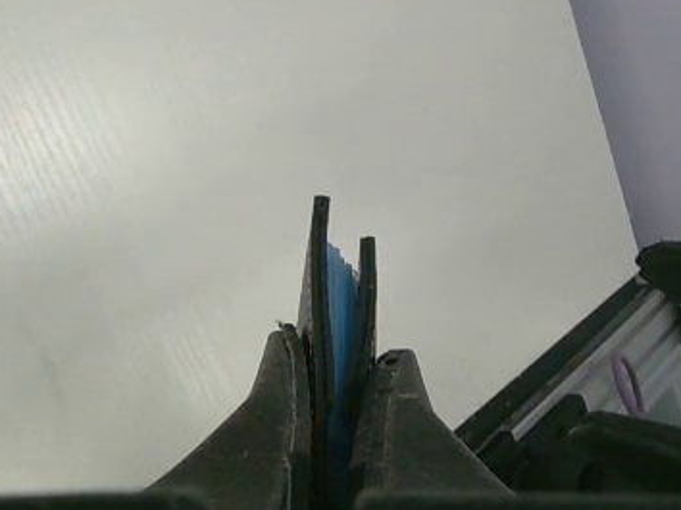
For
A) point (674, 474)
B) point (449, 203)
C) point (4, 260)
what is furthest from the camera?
point (449, 203)

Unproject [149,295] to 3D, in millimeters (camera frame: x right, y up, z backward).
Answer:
(-95, -20, -385)

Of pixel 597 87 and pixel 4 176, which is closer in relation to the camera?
pixel 4 176

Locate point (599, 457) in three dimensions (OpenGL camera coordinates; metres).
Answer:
(0.060, -0.047, -0.170)

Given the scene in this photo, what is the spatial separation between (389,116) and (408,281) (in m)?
0.113

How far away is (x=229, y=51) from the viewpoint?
1.415 feet

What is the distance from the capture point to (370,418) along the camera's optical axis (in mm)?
101

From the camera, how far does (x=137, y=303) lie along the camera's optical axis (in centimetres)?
38.1

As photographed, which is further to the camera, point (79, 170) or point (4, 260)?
point (79, 170)

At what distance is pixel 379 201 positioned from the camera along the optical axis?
1.632 feet

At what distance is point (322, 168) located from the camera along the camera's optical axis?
18.41 inches

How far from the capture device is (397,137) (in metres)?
0.513

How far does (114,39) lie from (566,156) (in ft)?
1.341

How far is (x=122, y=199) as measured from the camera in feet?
1.252

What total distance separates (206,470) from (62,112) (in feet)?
1.043

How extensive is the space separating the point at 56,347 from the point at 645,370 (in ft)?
1.810

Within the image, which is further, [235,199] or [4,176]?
[235,199]

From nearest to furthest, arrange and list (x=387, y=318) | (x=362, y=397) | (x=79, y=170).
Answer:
(x=362, y=397) < (x=79, y=170) < (x=387, y=318)

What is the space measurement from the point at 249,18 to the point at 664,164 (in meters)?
0.447

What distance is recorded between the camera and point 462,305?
541 mm

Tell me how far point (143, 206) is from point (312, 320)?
27.5 centimetres

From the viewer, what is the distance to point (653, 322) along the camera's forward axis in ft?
2.366

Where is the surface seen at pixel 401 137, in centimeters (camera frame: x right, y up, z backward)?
(4.2, 8.0, -51.6)
